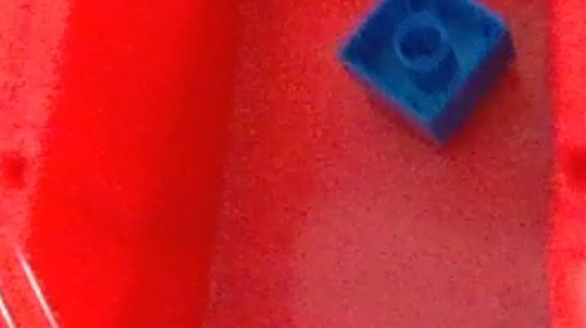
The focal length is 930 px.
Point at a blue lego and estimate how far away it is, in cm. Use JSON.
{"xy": [429, 53], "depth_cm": 23.5}
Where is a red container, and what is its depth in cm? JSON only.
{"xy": [239, 269], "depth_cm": 25.1}
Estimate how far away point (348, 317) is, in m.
0.241
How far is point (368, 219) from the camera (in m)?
0.246
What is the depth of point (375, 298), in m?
0.240
